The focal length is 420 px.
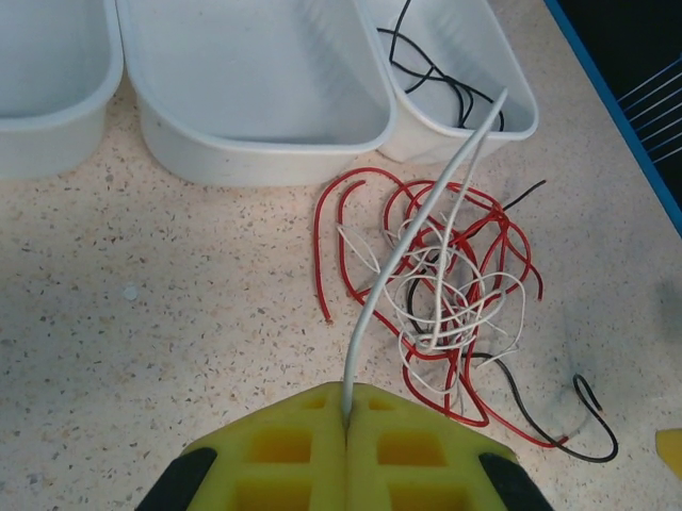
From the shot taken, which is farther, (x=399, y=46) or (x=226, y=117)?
(x=399, y=46)

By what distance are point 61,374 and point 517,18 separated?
65.9 centimetres

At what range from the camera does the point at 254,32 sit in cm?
33.2

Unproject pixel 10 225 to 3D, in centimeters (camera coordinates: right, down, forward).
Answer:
(-16.9, -1.5, 21.0)

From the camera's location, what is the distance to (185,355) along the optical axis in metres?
0.224

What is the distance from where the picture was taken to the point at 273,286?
0.857 ft

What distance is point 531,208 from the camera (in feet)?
1.366

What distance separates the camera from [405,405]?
0.257 feet

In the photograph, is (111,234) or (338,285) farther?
(338,285)

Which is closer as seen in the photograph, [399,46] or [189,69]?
[189,69]

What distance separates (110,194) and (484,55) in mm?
357

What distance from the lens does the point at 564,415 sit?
0.330 m

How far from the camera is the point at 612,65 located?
2.091 ft

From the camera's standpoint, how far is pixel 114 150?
248mm

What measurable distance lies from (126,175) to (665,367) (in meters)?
0.514

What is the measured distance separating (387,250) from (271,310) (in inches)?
4.09

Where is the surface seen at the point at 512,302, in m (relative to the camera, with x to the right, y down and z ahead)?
(0.146, 0.041, 0.352)

